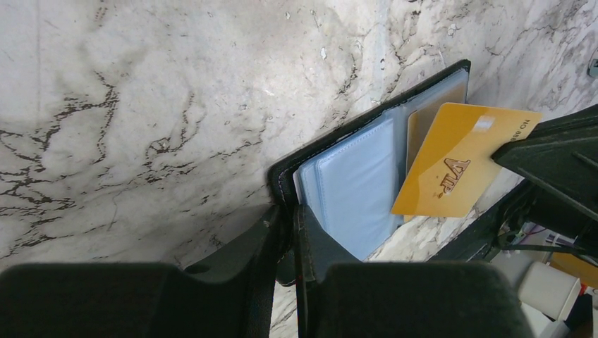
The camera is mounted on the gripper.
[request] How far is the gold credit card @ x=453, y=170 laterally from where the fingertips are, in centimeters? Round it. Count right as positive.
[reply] 10
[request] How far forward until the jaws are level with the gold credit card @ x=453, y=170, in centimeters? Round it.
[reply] 3
